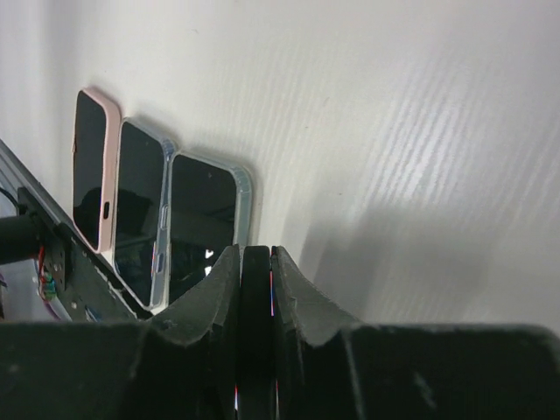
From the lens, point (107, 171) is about 32.6 cm away.
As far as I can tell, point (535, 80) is 12.3 cm from the camera.
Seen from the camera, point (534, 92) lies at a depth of 12.4 cm.
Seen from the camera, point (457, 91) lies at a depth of 13.9 cm.
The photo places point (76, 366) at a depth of 3.1 cm.
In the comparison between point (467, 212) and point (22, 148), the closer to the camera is point (467, 212).
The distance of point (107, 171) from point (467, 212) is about 29.0 cm.
